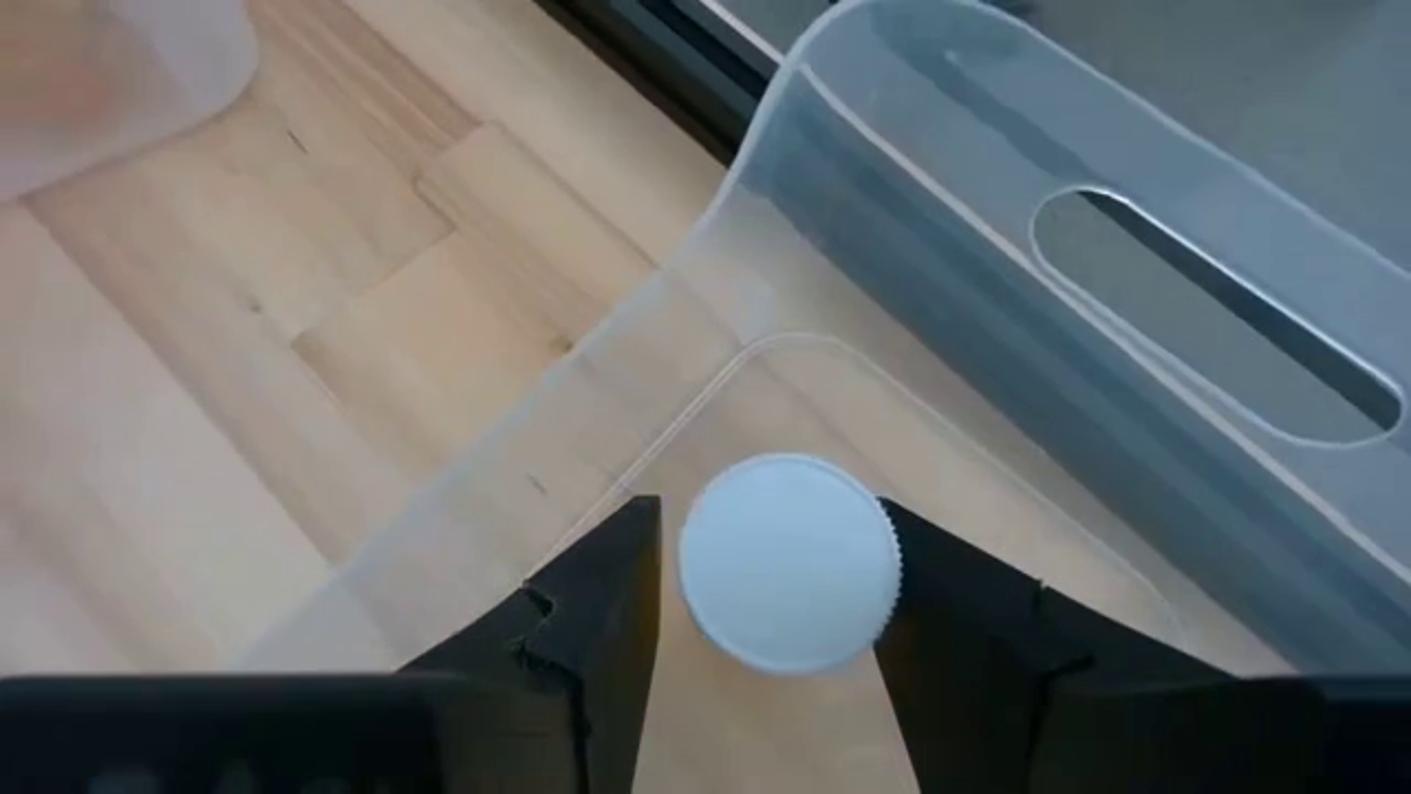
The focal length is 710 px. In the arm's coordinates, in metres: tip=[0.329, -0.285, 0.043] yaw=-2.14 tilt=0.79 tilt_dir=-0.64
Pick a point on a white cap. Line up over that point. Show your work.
White cap: pixel (790, 554)
Going straight down, the gripper lands at: (771, 518)
Error right in the picture ≈ -0.004 m
Error up in the picture ≈ -0.014 m
Picture right, in the arm's axes = (cos(yaw), sin(yaw)) = (cos(-2.14), sin(-2.14)) = (-0.539, -0.842)
Picture up, in the arm's axes = (-sin(yaw), cos(yaw)) = (0.842, -0.539)
Move = error right × picture right + error up × picture up = -0.004 × (-0.539, -0.842) + (-0.014) × (0.842, -0.539) = (-0.010, 0.011) m
New position = tip + move = (0.329, -0.285) + (-0.010, 0.011) = (0.319, -0.274) m
Distance to move = √((-0.010)² + 0.011²) = 0.015 m
Lined up before moving (within 0.02 m)? 0.015 < 0.02, so yes
